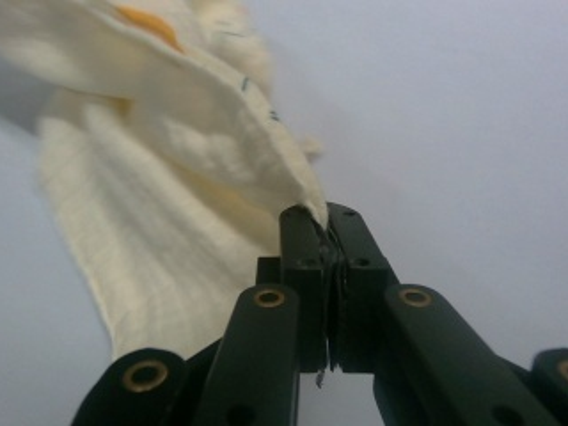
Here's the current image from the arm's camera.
Operator: Is it the point at [455, 38] or the point at [384, 194] that's farther from the camera?
Robot: The point at [455, 38].
Operator: Depth estimate for the point at [158, 164], please. [inches]
Robot: The depth is 6.8 inches.
Operator: Estimate the real-world distance between the point at [519, 357] and the point at [384, 194]. [inches]
Robot: I'd say 3.4 inches.
Operator: Please report the distance between the lens and the point at [27, 268]. [inches]
Robot: About 6.4 inches.
Operator: Which sits closer to the camera, the point at [519, 357] or the point at [485, 197], in this frame?
Robot: Looks like the point at [519, 357].
